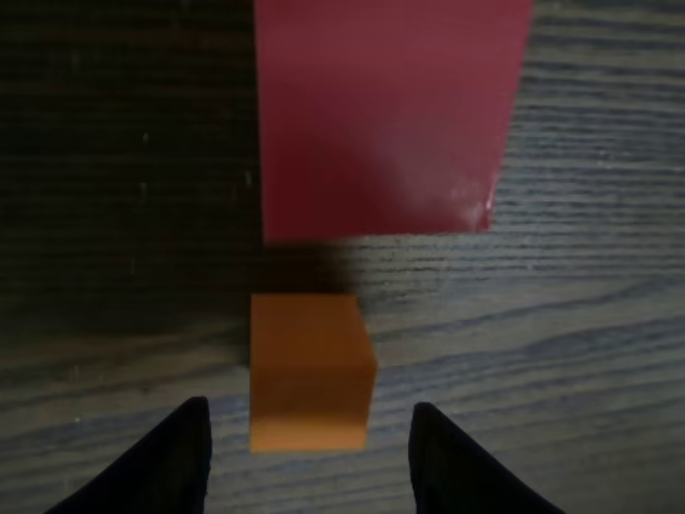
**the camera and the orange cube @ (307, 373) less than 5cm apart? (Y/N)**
N.

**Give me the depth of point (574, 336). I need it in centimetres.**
About 13.5cm.

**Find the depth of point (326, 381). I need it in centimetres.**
About 8.9cm.

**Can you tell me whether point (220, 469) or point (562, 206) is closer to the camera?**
Point (562, 206).

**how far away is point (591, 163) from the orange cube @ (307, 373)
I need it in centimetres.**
About 8.1cm.

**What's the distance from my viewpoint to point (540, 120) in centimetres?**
About 10.4cm.

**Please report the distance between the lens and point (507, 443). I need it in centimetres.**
About 15.1cm.

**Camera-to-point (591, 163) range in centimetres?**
About 11.1cm.

